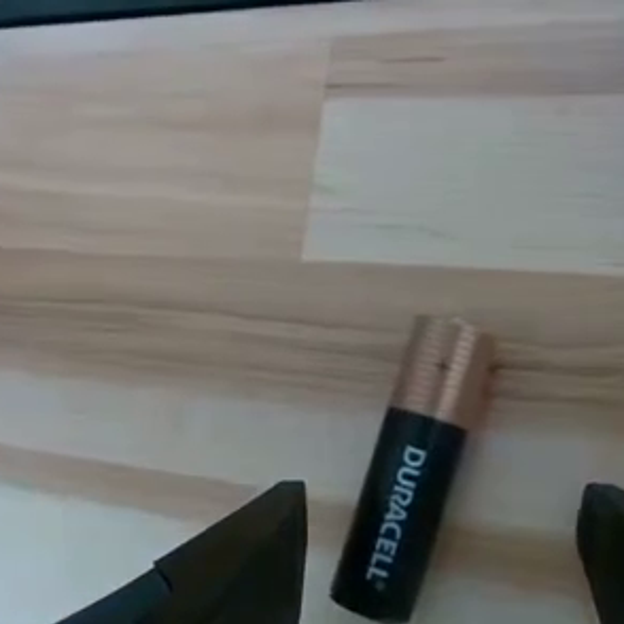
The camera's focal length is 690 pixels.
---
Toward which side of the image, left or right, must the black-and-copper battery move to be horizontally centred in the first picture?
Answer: left
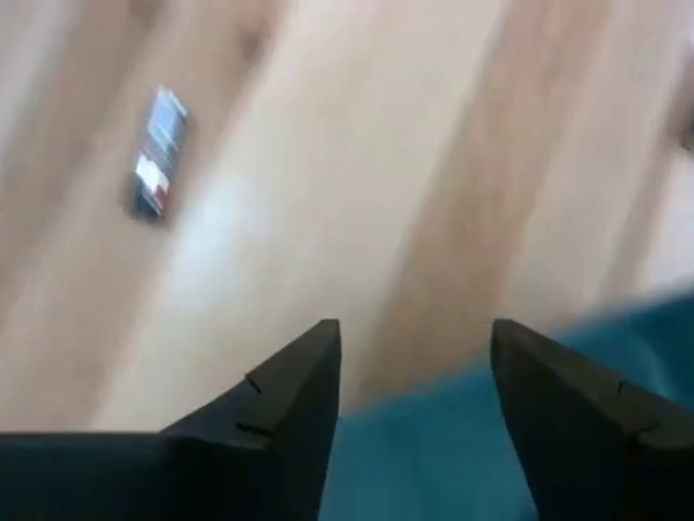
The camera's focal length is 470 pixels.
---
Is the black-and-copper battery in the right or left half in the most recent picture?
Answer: left
